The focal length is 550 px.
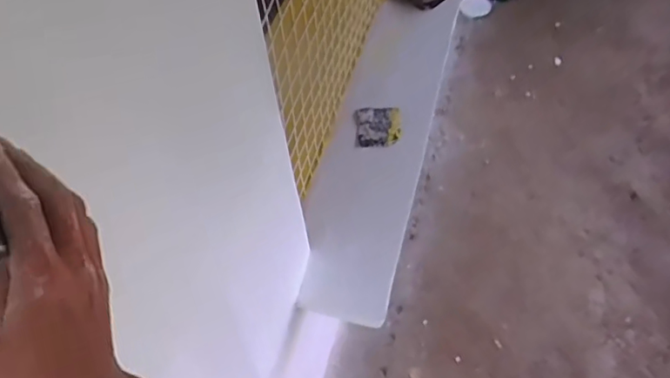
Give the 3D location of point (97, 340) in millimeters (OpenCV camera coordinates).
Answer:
(-134, 85, 308)

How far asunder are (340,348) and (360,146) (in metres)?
0.799

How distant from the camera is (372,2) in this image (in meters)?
1.546

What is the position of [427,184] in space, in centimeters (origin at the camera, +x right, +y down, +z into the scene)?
(37.3, -1.9, 220.7)

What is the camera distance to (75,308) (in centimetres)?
29.4

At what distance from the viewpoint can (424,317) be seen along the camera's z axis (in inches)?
76.72

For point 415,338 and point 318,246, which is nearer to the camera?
point 318,246

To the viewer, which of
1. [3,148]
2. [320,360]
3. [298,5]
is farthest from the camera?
[320,360]

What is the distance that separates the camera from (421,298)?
6.443ft

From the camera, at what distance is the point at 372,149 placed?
1.382 meters

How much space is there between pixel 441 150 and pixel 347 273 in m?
1.107

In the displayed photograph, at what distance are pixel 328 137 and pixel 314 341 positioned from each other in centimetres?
77.1

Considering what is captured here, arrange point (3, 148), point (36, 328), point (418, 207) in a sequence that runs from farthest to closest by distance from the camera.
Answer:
point (418, 207), point (3, 148), point (36, 328)

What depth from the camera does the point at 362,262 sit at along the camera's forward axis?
48.71 inches

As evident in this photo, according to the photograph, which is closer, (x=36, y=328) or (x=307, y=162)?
(x=36, y=328)

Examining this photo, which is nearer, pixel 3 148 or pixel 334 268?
pixel 3 148

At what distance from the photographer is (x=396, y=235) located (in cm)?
124.4

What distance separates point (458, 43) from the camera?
7.769 ft

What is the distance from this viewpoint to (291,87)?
1044 millimetres

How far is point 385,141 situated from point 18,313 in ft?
3.807

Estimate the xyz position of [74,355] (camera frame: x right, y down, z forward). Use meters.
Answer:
(-0.138, 0.088, 0.289)

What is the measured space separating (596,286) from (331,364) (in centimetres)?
99.3

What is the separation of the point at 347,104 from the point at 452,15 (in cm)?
44.3
